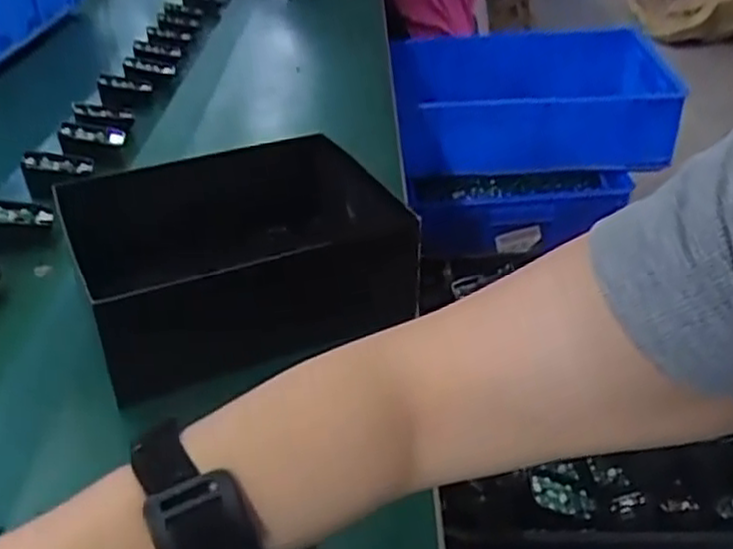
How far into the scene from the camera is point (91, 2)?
1.40 metres

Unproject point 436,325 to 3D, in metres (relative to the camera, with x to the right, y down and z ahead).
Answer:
(0.031, 0.023, 0.331)

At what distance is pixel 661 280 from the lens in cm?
25.8

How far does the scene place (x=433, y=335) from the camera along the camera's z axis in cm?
32.4

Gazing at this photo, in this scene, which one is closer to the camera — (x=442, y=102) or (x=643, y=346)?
(x=643, y=346)

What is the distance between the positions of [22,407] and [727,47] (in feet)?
7.14

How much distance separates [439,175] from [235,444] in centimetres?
98.0

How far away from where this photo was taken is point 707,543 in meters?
0.59

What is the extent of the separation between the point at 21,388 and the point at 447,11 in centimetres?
106.9

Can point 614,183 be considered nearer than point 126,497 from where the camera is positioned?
No

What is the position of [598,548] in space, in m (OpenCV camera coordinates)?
(0.187, 0.221, 0.605)

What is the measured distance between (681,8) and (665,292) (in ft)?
7.88

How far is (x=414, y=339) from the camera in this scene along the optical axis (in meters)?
0.33

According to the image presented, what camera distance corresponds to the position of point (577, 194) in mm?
1193

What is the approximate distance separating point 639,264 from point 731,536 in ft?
1.42

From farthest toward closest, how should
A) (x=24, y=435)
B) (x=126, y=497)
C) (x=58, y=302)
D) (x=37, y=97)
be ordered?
(x=37, y=97) → (x=58, y=302) → (x=24, y=435) → (x=126, y=497)

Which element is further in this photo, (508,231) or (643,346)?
(508,231)

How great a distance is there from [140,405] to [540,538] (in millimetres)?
334

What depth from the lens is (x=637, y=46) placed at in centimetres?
132.6

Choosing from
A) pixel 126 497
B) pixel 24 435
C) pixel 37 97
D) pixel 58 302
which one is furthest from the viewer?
pixel 37 97

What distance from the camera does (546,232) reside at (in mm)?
1198

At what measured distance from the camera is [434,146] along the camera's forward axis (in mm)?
1193

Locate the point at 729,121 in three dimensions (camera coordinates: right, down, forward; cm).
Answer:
(99.6, -42.1, 206.5)
